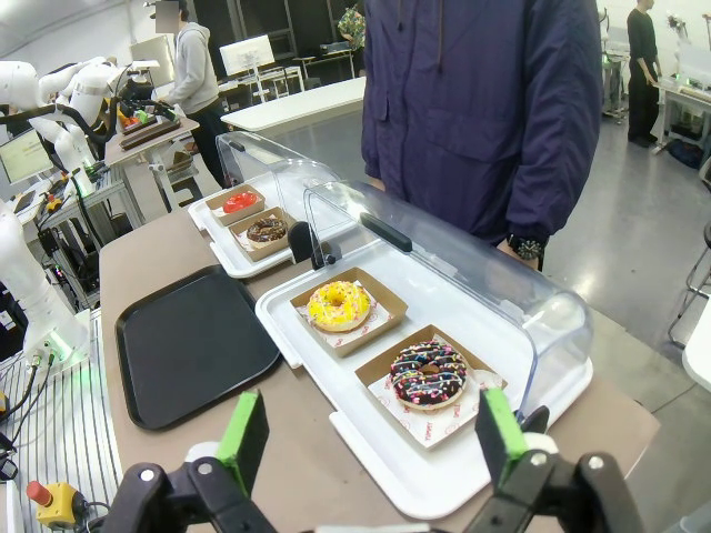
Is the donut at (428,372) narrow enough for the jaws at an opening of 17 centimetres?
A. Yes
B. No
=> A.
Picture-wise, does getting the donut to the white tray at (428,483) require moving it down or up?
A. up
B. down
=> B.
